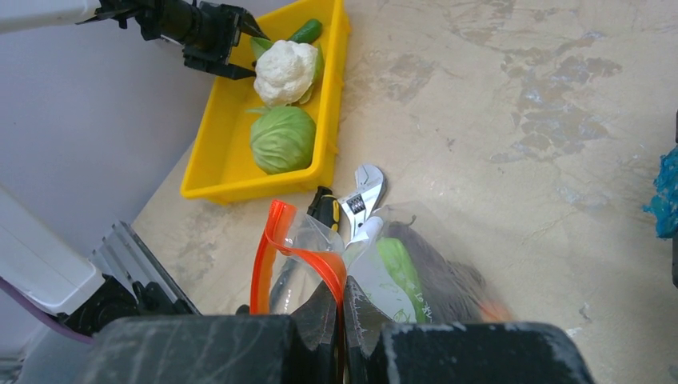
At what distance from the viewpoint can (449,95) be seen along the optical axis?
46.2 cm

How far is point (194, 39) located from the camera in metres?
0.510

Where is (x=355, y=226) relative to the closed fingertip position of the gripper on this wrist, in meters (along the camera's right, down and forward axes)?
(0.015, 0.001, 0.280)

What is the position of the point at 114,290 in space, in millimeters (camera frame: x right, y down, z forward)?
(-266, 108, 397)

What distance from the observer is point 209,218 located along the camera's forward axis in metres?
0.569

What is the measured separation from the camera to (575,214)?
33.7 cm

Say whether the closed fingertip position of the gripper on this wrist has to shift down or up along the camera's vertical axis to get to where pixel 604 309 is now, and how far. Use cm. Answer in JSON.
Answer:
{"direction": "down", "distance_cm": 6.1}

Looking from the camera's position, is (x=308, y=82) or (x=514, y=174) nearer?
(x=514, y=174)

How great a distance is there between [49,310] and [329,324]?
1.324ft

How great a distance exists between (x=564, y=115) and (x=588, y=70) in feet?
0.211

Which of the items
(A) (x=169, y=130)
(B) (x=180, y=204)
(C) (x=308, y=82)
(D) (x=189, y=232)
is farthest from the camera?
(A) (x=169, y=130)

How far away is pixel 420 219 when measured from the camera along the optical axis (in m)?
0.405

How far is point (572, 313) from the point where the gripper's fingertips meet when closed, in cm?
26.7

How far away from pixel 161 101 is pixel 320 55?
0.317m

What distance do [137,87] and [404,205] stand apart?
0.513m

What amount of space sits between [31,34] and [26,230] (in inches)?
12.90

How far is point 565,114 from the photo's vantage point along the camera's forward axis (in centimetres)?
38.2

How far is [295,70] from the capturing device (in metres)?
0.527

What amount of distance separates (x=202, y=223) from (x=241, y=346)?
58.2 centimetres

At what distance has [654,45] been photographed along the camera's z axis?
0.372m

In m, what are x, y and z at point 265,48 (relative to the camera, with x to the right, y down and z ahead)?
(-0.138, -0.255, 0.596)

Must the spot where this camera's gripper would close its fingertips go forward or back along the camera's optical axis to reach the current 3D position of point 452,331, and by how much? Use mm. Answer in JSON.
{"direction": "back", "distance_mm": 112}

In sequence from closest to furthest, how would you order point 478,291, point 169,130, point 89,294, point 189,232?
point 478,291 → point 89,294 → point 189,232 → point 169,130

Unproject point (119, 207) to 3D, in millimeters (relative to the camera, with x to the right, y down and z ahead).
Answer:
(-436, 22, 665)

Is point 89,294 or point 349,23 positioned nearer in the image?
point 89,294

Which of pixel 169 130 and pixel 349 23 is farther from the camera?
pixel 169 130

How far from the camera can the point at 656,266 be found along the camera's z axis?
293mm
